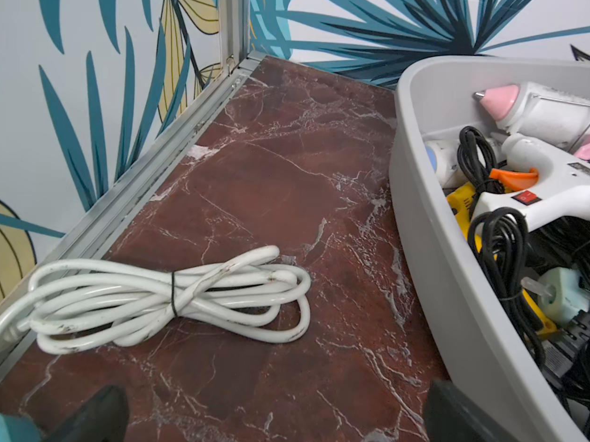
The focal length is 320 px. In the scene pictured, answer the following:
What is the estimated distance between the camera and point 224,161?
0.309 meters

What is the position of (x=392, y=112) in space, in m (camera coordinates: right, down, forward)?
(0.118, -0.125, 0.394)

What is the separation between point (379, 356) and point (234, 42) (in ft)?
1.418

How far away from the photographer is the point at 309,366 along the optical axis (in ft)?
0.688

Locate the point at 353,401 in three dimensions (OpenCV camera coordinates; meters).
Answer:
(0.036, 0.106, 0.202)

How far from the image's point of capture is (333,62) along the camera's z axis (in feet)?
1.508

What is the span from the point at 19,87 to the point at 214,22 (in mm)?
291

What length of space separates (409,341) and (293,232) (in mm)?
115

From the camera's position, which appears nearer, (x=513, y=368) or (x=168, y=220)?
(x=513, y=368)

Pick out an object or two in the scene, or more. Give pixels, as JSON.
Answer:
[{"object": "coiled white cable", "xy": [167, 301]}]

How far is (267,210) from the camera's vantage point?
28.0 cm

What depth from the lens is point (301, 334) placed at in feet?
0.708

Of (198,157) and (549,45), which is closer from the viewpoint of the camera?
(198,157)

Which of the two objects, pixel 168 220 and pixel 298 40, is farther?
pixel 298 40

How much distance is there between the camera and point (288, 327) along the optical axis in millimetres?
220

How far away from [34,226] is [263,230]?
196 millimetres

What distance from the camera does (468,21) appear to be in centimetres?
38.2

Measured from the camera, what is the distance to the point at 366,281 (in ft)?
0.827
